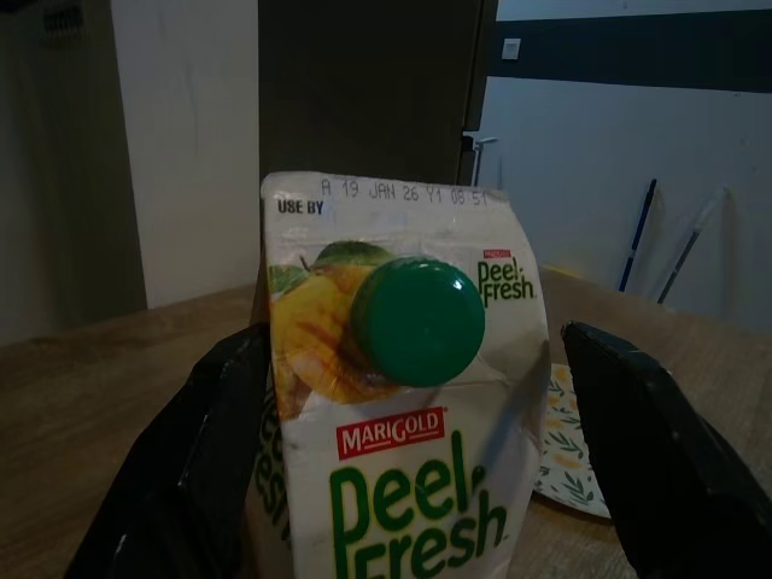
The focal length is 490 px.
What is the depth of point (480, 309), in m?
0.099
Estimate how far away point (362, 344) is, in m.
0.098
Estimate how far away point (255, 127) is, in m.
0.545
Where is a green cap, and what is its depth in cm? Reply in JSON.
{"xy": [416, 313], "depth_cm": 9.4}
